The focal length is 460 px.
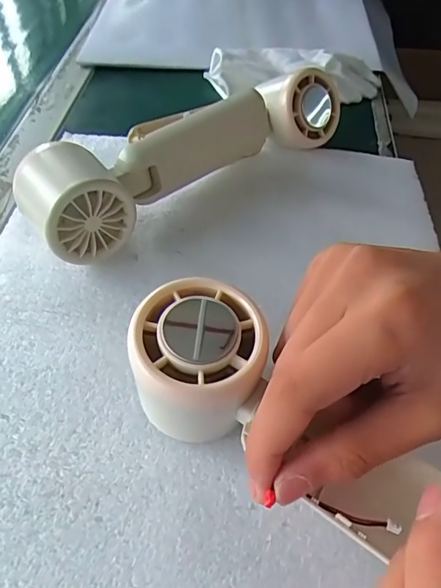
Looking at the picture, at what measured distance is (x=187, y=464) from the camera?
0.667 feet

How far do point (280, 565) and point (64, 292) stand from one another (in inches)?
6.92

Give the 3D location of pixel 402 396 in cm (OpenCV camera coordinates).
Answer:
(6.6, 3.7, 16.7)

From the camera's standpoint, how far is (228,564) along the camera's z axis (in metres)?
0.18

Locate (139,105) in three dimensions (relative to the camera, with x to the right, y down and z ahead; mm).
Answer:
(-79, -182, 448)

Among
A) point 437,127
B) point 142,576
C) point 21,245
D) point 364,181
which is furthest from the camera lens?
point 437,127

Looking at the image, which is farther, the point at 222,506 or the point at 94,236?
the point at 94,236

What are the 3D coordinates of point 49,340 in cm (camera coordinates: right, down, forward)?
(-8.9, 2.4, 24.2)

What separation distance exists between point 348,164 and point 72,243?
0.21 m

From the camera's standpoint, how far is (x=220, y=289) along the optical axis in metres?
0.19

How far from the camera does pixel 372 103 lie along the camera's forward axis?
448 millimetres

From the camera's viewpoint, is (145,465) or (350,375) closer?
(350,375)

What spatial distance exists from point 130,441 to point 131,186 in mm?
150

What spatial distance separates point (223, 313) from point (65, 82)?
15.59 inches

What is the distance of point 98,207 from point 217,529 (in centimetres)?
17.3

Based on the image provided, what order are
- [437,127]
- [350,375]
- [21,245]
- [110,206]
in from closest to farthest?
[350,375] < [110,206] < [21,245] < [437,127]

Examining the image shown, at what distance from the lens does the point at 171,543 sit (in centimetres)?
18.3

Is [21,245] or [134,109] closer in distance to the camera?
[21,245]

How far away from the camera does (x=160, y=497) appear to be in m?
0.20

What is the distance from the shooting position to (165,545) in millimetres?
183

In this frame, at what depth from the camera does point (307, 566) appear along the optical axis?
0.18m

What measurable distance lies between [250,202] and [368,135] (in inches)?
6.84

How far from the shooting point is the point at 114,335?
24.4 cm
